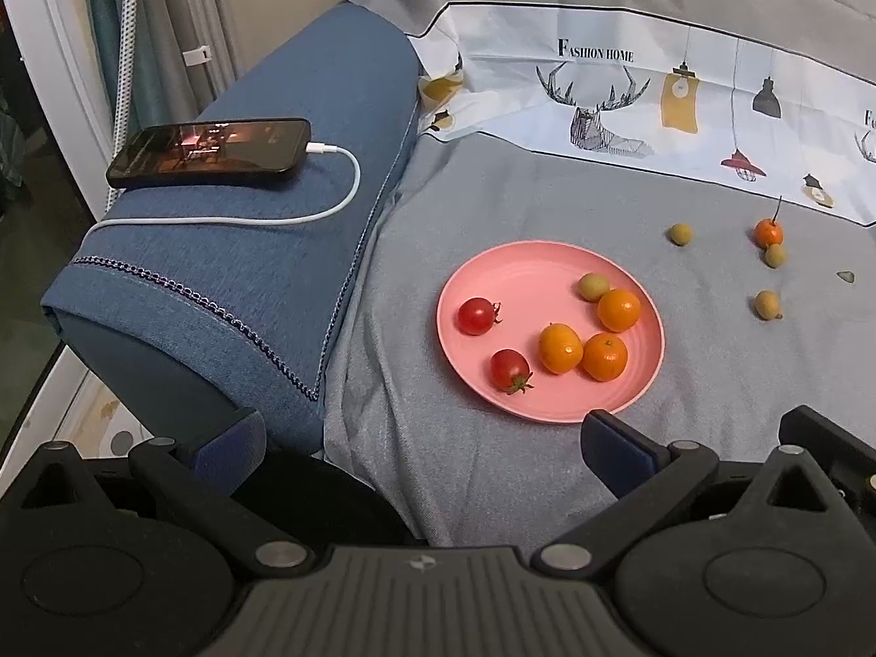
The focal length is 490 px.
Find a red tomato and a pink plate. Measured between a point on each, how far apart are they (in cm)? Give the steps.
Red tomato: pixel (510, 370), depth ≈ 36.5 cm
Pink plate: pixel (531, 276), depth ≈ 45.5 cm
Gap across the image ≈ 8.4 cm
Depth gap = 45.5 - 36.5 = 9.0 cm
Straight-line distance = √(gap across the image² + depth gap²) = √(8.4² + 9.0²) = 12.3 cm
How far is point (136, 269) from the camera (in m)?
0.259
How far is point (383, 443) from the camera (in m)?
0.339
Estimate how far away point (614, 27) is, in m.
0.616
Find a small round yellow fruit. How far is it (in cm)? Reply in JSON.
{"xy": [593, 285], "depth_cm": 42.9}
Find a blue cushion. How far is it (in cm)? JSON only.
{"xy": [245, 305], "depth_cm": 27.9}
